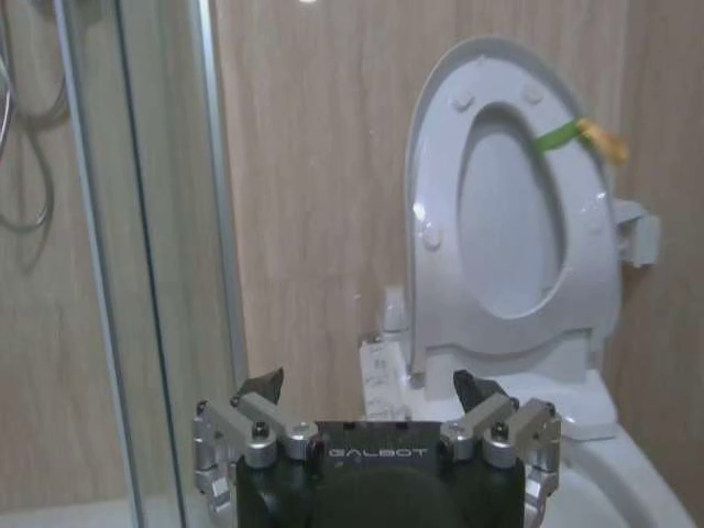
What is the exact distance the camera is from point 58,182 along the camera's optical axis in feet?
3.006

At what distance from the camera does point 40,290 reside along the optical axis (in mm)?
939

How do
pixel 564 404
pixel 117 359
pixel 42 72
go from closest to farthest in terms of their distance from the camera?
pixel 117 359 → pixel 564 404 → pixel 42 72

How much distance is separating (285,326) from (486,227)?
57.6 centimetres

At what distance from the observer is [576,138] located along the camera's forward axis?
2.150 ft

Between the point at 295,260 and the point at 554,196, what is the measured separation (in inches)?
24.99

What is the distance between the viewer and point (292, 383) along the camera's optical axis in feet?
3.340

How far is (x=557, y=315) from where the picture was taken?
0.664 m

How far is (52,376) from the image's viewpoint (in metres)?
0.965

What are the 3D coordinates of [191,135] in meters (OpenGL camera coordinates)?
(-0.403, 0.241, -0.886)

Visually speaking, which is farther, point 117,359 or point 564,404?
point 564,404

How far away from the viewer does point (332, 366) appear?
102.5 centimetres

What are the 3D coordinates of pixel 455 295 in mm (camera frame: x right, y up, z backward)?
(185, -41, -645)

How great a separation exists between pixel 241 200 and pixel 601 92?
101.1cm

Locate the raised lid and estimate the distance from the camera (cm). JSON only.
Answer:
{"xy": [512, 210], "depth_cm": 70.8}

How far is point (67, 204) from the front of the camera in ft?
3.030

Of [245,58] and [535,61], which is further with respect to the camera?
[245,58]

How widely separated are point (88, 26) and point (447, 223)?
0.903 meters
